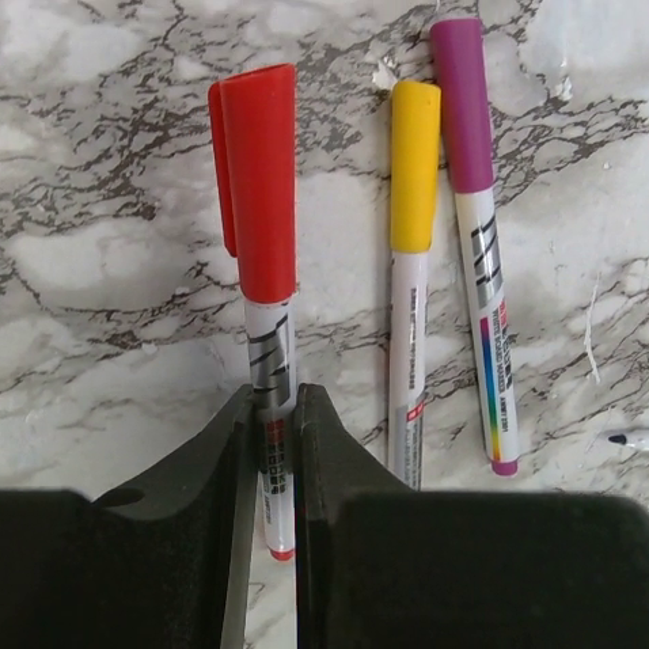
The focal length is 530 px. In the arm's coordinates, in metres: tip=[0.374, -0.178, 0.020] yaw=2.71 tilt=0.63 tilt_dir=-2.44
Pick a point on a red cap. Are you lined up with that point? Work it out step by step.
Red cap: pixel (253, 102)
Going straight down, the gripper lands at: (275, 389)
Offset right in the picture ≈ -0.016 m
Offset up in the picture ≈ 0.071 m
Picture right, in the arm's axes = (cos(yaw), sin(yaw)) = (cos(2.71), sin(2.71)) = (-0.908, 0.418)
Picture up, in the arm's axes = (-sin(yaw), cos(yaw)) = (-0.418, -0.908)
Move = offset right × picture right + offset up × picture up = -0.016 × (-0.908, 0.418) + 0.071 × (-0.418, -0.908) = (-0.015, -0.071) m
New position = tip + move = (0.374, -0.178) + (-0.015, -0.071) = (0.359, -0.249) m
Distance to move = √((-0.015)² + (-0.071)²) = 0.073 m
Lined up (within 0.02 m)? 0.073 ≥ 0.02, so no
